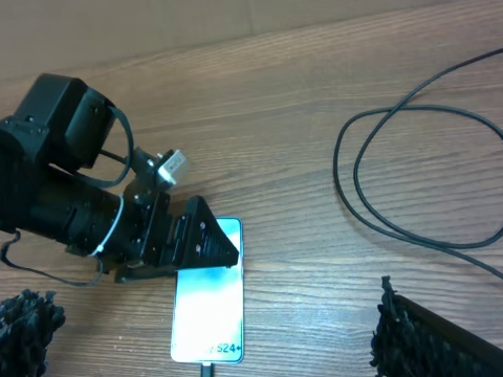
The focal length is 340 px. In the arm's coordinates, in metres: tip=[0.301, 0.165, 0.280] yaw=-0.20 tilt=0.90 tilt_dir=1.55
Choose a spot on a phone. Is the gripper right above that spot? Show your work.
Phone: pixel (208, 317)
Spot straight below the gripper: (280, 341)
Error right in the image ≈ -0.077 m
Error up in the image ≈ 0.023 m
Image right, in the arm's axes = (cos(yaw), sin(yaw)) = (cos(-0.20), sin(-0.20)) = (0.980, -0.199)
Image up, in the arm's axes = (-sin(yaw), cos(yaw)) = (0.199, 0.980)
Move = error right * image right + error up * image up = -0.077 * (0.980, -0.199) + 0.023 * (0.199, 0.980) = (-0.071, 0.038) m
Target = tip + move = (0.301, 0.165) + (-0.071, 0.038) = (0.230, 0.203) m
Length of the move = sqrt((-0.071)^2 + 0.038^2) = 0.081 m
Lined up (within 0.02 m)? 0.081 >= 0.02, so no
